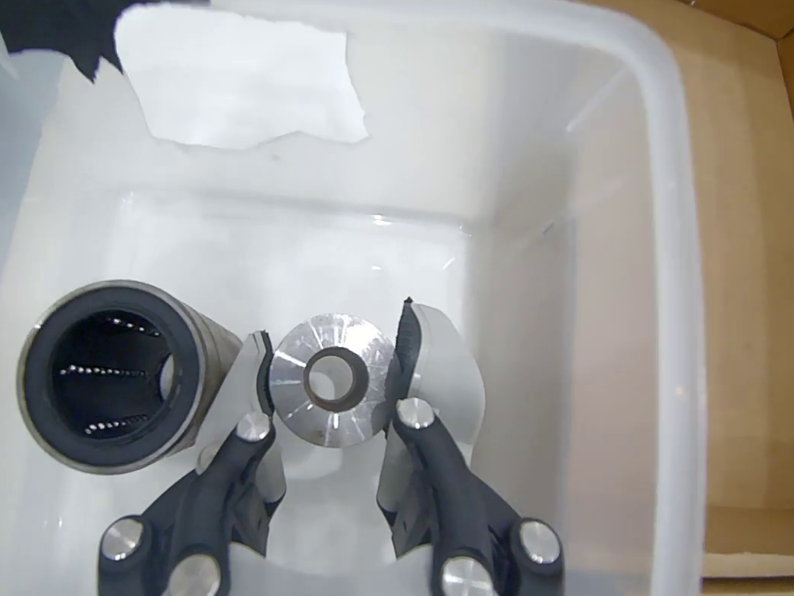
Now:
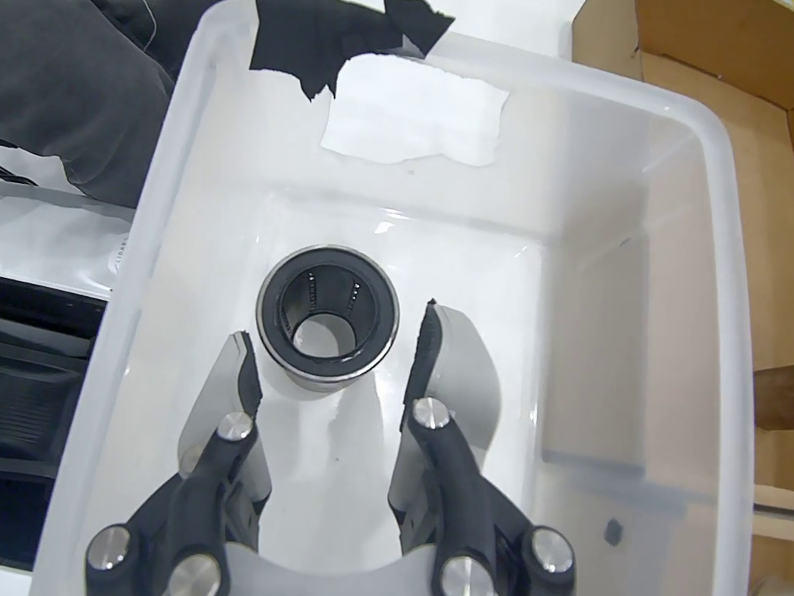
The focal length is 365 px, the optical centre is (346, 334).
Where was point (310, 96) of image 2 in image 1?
[90, 77]
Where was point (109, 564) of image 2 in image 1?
on the gripper
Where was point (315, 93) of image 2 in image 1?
[94, 72]
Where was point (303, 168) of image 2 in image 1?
[151, 165]
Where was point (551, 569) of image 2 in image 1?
on the gripper
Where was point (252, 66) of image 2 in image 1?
[10, 49]
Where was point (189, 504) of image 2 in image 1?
on the gripper
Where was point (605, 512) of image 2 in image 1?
hidden
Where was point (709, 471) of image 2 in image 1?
[641, 584]
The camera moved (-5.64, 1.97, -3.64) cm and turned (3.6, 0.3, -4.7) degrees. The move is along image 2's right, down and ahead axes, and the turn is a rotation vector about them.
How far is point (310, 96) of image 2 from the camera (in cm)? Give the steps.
Match in image 1: (90, 77)
Lens distortion: too large to triangulate
Estimated depth ~ 14.6 cm
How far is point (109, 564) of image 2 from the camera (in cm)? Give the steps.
Match in image 1: it moves with the camera, so can't triangulate
Estimated depth ~ 6.5 cm
